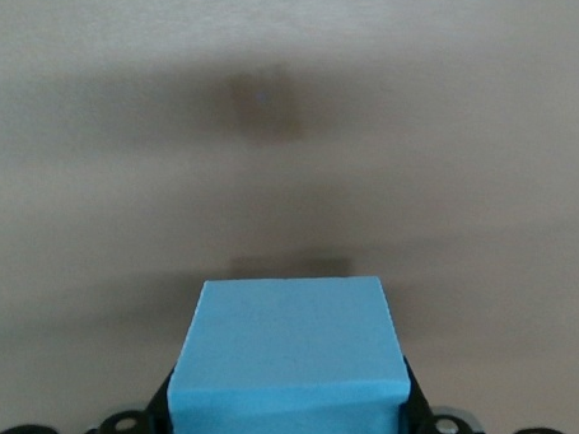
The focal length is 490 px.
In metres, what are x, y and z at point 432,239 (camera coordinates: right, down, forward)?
(0.058, 0.009, 0.196)

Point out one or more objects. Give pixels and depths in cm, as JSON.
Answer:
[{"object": "blue block", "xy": [286, 390], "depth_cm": 12.1}]

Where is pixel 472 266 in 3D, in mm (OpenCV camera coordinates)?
(76, 21, 201)

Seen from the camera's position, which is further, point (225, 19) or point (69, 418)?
point (69, 418)

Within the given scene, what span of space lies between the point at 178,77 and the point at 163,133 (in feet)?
0.068

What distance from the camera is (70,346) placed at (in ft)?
0.672

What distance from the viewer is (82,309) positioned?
0.200 meters

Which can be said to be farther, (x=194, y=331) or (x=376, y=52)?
(x=376, y=52)

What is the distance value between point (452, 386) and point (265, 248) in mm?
107

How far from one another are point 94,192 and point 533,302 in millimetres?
184

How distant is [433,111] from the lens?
0.179 metres

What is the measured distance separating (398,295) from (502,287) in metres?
0.045

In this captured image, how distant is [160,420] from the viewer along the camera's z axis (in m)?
0.126

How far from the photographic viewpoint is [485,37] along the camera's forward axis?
0.560 feet

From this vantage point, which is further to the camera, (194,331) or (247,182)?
(247,182)

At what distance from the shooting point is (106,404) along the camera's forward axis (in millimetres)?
215

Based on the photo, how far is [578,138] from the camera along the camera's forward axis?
0.605ft

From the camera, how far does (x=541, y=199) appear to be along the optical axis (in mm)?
193
